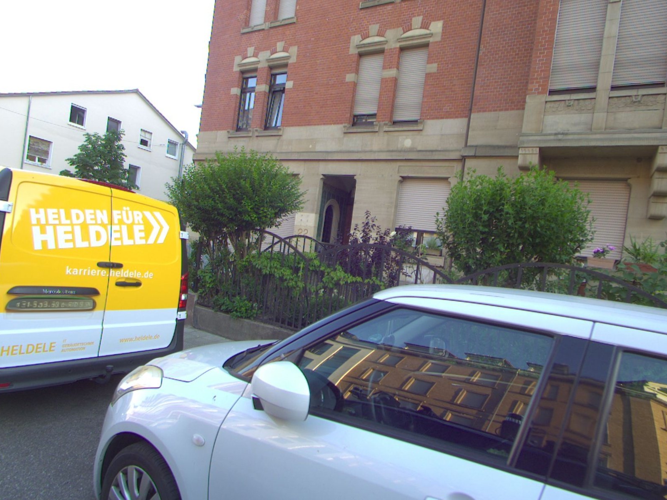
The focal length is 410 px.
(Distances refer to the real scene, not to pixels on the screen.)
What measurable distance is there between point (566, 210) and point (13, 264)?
200 inches

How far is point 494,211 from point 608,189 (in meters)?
6.27

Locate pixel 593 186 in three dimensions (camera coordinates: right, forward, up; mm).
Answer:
(5787, 9194, 1358)

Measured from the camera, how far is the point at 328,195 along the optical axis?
13.6m

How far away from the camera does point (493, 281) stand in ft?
15.5

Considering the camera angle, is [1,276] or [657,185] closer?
[1,276]

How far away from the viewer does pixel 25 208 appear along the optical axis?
2.92m

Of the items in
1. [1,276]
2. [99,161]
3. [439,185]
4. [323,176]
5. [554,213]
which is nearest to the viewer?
[1,276]

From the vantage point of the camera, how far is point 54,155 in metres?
28.1

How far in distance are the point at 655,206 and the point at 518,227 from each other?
5925 mm

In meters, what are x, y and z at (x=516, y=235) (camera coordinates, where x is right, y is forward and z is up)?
(1.99, 4.48, 0.16)

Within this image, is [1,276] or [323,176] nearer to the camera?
[1,276]

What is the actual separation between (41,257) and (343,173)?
1014 cm

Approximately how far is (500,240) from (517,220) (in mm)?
274

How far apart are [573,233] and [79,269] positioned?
4.71m

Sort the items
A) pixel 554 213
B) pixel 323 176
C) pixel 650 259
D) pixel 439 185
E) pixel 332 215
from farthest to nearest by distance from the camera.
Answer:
pixel 332 215, pixel 323 176, pixel 439 185, pixel 650 259, pixel 554 213

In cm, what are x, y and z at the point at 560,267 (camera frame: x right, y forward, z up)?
(232, 420, -17)

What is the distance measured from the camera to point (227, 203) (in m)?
6.38

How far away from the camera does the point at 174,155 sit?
36.5 m

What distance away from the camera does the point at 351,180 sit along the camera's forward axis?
14065mm

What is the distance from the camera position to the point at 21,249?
288cm

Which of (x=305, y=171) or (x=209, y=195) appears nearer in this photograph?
(x=209, y=195)

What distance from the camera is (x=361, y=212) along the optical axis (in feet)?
39.8
